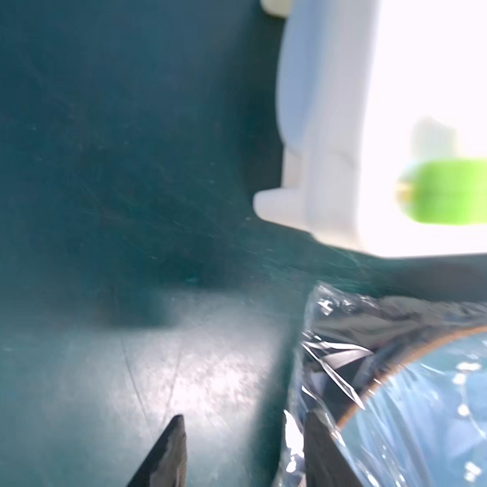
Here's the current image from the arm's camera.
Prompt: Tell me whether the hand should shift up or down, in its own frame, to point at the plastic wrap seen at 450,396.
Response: down

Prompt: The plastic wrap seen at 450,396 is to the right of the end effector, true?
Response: yes

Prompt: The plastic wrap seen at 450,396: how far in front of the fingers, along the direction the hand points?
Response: ~0.04 m

